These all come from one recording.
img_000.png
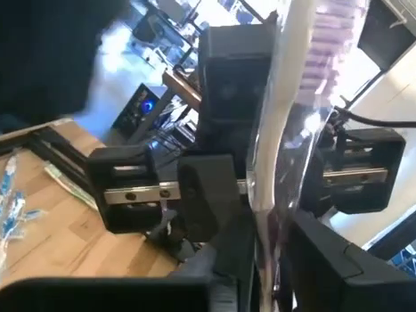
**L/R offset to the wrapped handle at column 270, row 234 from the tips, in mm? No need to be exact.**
left 2 millimetres

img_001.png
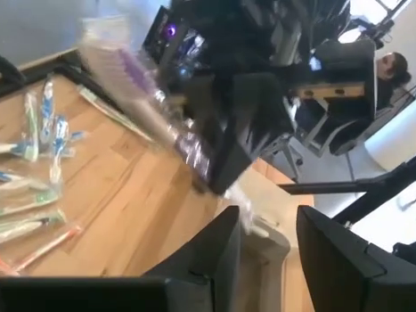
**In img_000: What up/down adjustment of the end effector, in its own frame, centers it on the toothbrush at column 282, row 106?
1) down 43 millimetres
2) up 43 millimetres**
2

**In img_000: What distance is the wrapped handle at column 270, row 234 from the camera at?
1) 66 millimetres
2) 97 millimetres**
2

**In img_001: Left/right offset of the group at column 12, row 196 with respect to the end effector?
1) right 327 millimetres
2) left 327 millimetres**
2

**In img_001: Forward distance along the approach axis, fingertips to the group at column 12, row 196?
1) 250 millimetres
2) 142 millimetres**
1

